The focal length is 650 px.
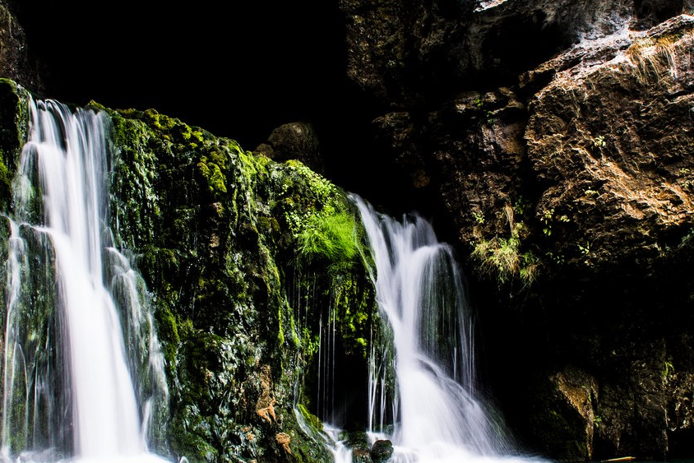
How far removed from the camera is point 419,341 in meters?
9.36

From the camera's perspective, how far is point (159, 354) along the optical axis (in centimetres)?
693

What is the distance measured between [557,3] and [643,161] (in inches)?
108

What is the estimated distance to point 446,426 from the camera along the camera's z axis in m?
8.55

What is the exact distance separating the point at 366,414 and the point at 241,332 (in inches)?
82.9

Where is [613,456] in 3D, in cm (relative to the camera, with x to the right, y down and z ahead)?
(355, 300, 839)

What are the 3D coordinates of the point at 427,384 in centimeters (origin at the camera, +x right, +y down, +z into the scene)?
(113, 213, 889)

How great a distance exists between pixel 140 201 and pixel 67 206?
2.53 ft

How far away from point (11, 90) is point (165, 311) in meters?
3.01

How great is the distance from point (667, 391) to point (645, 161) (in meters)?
3.16

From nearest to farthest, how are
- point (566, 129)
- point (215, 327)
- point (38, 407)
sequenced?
point (38, 407)
point (215, 327)
point (566, 129)

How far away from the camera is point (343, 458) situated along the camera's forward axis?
765 centimetres

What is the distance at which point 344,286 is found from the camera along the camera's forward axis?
28.3 ft

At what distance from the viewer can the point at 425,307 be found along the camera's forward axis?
956cm

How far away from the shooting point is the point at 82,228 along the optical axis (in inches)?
287

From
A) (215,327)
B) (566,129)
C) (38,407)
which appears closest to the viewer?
(38,407)

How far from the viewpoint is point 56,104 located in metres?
7.72

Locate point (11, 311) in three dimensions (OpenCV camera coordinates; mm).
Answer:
(-3213, 771, 6331)

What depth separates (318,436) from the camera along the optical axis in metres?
7.70

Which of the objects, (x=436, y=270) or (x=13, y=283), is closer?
(x=13, y=283)

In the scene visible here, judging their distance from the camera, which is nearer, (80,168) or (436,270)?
(80,168)

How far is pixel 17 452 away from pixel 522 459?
5832 mm
